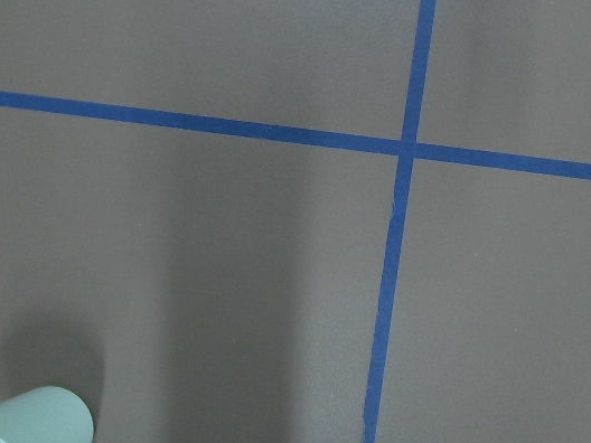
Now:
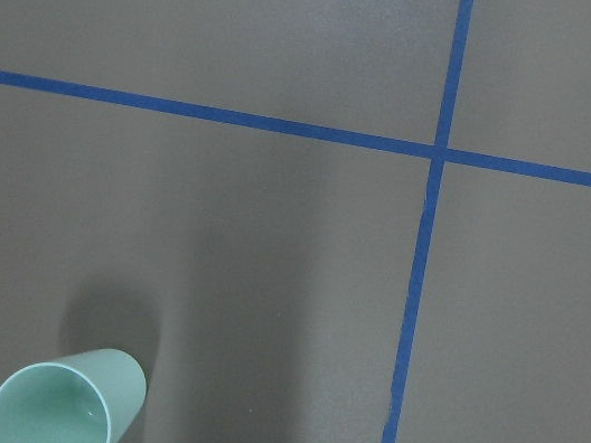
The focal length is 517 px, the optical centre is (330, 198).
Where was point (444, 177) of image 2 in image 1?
[414, 175]
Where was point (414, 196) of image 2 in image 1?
[380, 200]
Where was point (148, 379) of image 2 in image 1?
[95, 417]
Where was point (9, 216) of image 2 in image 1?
out of view
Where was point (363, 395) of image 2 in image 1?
[332, 423]
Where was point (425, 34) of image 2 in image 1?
[385, 9]
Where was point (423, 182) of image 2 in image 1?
[390, 184]
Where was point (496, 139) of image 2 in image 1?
[472, 129]
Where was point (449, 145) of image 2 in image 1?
[418, 140]
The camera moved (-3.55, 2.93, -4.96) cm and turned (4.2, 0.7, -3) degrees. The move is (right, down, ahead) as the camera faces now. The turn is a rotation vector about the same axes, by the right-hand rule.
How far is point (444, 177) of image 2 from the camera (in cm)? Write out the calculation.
In image 1: (414, 175)
Lens distortion: small
Corrected for the turn = (414, 175) rotated by (-4.2, -0.7, 3) degrees = (408, 217)
Parallax in y = 217 - 177 = 40 px
Pixels from centre = 217 - 198 = 19 px
Depth = (focal length * move down - pixels from centre * move ahead) / parallax = (517 * 2.93 - 19 * (-4.96)) / 40 = (1514.81 - (-94.24)) / 40 = 1609.05 / 40 = 40.2 cm
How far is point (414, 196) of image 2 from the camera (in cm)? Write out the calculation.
In image 1: (380, 200)
Lens distortion: small
Corrected for the turn = (380, 200) rotated by (-4.2, -0.7, 3) degrees = (373, 240)
Parallax in y = 240 - 196 = 44 px
Pixels from centre = 240 - 198 = 42 px
Depth = (focal length * move down - pixels from centre * move ahead) / parallax = (517 * 2.93 - 42 * (-4.96)) / 44 = (1514.81 - (-208.32)) / 44 = 1723.13 / 44 = 39.2 cm
